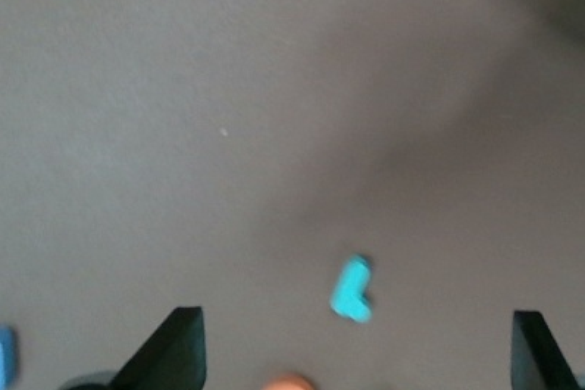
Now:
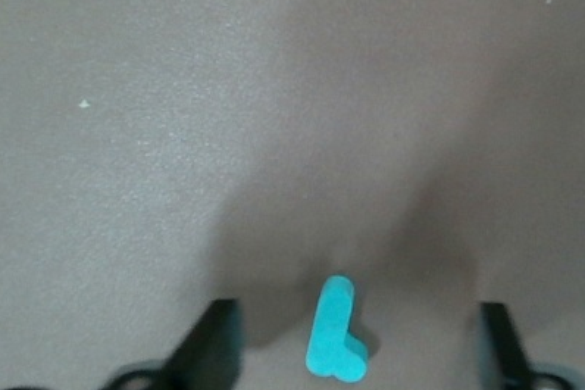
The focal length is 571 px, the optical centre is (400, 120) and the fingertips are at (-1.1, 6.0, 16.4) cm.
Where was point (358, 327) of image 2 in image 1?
[368, 291]
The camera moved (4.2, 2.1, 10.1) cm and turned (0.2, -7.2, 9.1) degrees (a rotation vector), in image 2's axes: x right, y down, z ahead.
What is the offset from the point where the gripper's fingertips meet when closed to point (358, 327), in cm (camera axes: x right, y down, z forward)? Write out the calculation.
In image 1: (368, 291)
Lens distortion: small
Corrected for the turn = (368, 291) rotated by (-0.2, 7.2, -9.1) degrees = (467, 291)
Disparity in x = 467 − 358 = 109 px
Pixels from centre = 467 − 400 = 67 px
Depth = (focal length × move right − pixels from centre × move ahead) ÷ disparity = (571 × 4.2 − 67 × 10.1) ÷ 109 = (2398.2 − 676.7) ÷ 109 = 1721.5 ÷ 109 = 15.8 cm
Right of the camera = (x − centre x) × depth ÷ focal length = (358 − 400) × 15.8 ÷ 571 = -1.2 cm
Down from the camera = (y − centre y) × depth ÷ focal length = (327 − 120) × 15.8 ÷ 571 = 5.7 cm
Offset = (right, down, depth) − fingertips = (-1.2, 5.7, 15.8) − (-1.1, 6.0, 16.4) = (-0.1, -0.3, -0.6) cm
Is that point where the fingertips would close? yes
